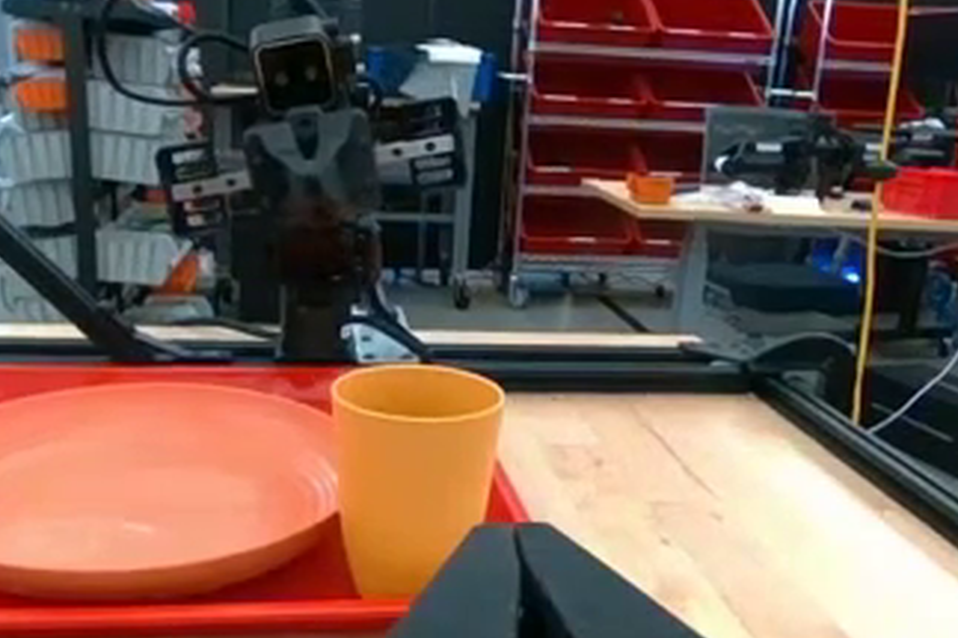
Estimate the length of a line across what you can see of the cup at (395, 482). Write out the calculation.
Physical size ≈ 6.6 cm
Edge pixels: (339, 482), (490, 482)
Size in the image = 490 − 339 = 151 px
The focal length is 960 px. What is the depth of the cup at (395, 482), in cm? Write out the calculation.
Distance = focal length × physical size / size in the image = 960 × 6.6 / 151 = 42.0 cm
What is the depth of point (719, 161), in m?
2.661
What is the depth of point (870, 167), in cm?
247.2
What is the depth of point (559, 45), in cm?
364.9
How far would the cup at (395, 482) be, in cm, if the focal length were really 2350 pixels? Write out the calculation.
Distance = focal length × physical size / size in the image = 2350 × 6.6 / 151 = 102.7 cm
